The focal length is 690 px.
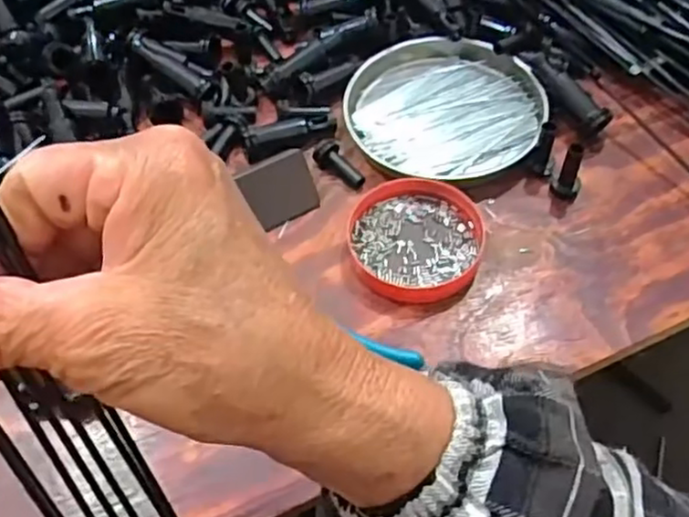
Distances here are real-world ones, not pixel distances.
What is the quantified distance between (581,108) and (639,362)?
859 millimetres

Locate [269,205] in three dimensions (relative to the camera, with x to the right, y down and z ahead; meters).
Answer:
(-0.049, -0.034, 0.450)

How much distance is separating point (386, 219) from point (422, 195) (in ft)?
0.099

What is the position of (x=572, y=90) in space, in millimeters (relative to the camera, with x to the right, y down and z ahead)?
(156, -114, 476)

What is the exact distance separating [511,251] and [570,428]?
238 millimetres

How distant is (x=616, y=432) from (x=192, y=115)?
3.206 ft

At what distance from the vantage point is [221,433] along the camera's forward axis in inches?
6.94

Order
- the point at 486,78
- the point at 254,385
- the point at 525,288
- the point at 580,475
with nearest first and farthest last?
the point at 254,385 → the point at 580,475 → the point at 525,288 → the point at 486,78

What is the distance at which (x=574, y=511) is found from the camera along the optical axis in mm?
187

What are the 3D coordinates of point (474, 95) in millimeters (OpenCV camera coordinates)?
(94, -118, 505)

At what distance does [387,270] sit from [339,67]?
18.4cm

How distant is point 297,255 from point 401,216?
71mm

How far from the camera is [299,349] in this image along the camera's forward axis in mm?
176

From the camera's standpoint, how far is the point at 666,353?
3.859 feet

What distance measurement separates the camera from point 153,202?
6.82 inches

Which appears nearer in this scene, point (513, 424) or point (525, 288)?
point (513, 424)

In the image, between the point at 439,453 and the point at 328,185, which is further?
the point at 328,185

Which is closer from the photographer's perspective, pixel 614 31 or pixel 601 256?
pixel 601 256

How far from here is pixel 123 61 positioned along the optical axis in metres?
0.515

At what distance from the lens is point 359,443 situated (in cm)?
18.4

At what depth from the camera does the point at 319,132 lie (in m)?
0.478

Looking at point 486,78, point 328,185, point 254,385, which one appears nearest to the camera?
point 254,385

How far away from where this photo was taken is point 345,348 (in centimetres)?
18.9
